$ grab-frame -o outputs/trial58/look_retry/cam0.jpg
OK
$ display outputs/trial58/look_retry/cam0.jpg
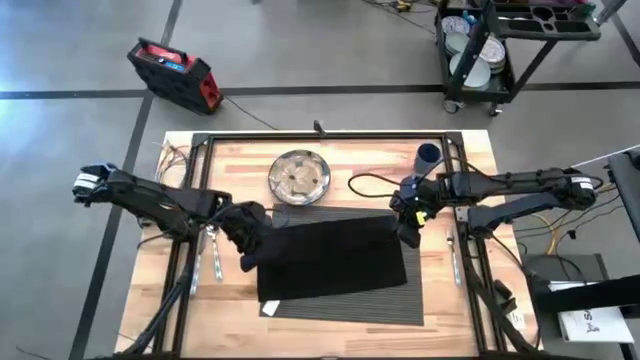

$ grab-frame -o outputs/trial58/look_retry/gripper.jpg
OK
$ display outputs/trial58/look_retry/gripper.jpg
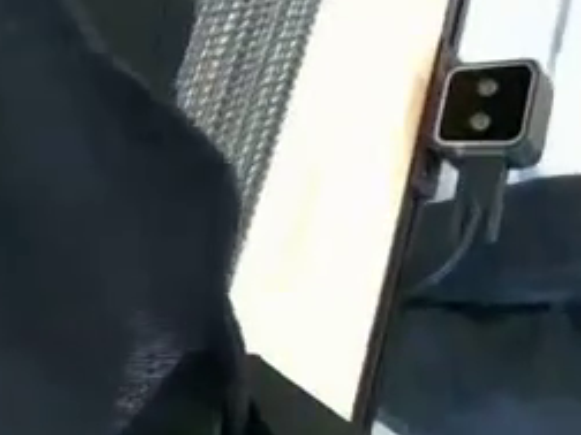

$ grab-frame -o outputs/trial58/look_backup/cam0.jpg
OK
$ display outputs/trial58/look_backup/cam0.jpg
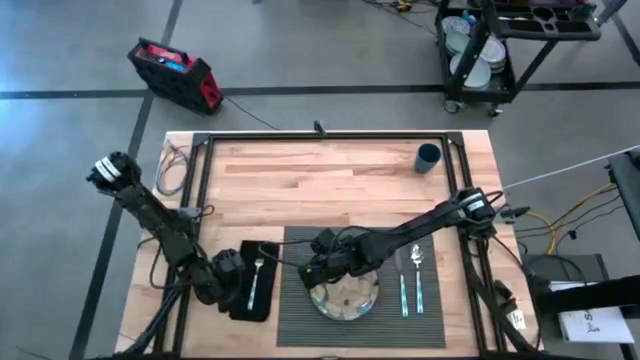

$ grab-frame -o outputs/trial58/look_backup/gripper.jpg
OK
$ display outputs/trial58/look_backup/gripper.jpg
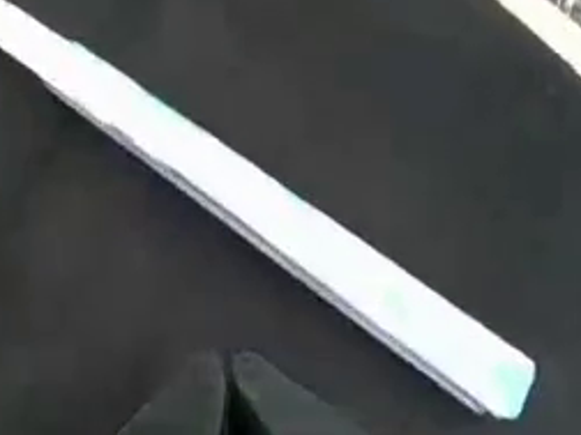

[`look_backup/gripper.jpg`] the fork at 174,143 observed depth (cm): 11.5
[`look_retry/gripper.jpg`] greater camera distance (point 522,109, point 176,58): point 522,109
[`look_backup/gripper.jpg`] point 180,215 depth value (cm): 11.5
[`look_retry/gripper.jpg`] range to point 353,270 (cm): 36.2
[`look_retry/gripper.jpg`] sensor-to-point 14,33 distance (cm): 20.1
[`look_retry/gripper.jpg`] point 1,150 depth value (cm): 20.3
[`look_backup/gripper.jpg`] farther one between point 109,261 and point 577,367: point 577,367
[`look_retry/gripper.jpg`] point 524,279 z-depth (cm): 85.2
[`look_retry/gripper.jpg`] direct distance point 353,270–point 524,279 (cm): 53.7
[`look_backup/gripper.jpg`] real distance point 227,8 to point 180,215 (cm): 3.5
